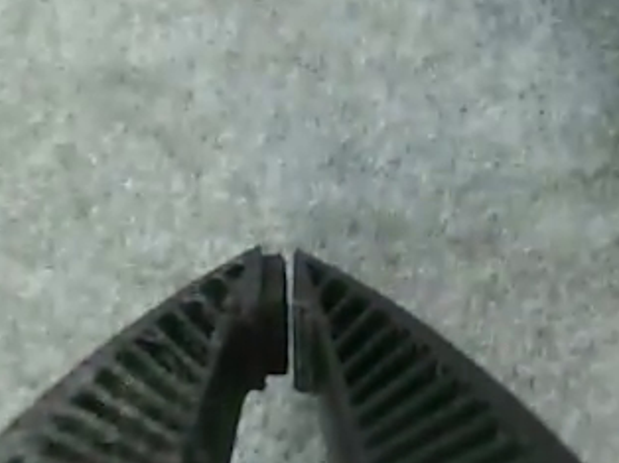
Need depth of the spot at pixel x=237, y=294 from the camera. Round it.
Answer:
12 centimeters
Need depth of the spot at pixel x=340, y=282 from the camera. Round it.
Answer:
12 centimeters
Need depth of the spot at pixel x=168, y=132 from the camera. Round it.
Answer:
14 centimeters
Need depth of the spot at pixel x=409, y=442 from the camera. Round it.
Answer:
10 centimeters
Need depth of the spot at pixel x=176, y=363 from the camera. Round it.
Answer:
11 centimeters
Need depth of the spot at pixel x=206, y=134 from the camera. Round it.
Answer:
14 centimeters
